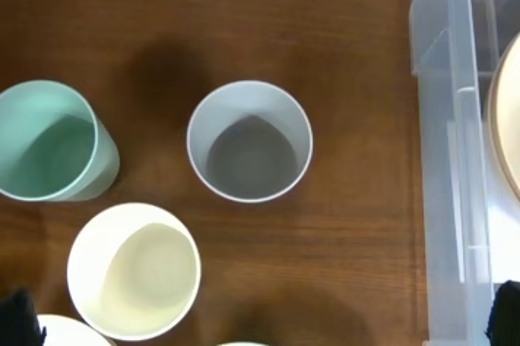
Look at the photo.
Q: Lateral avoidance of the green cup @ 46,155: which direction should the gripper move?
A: right
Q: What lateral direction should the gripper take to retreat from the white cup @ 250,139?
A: right
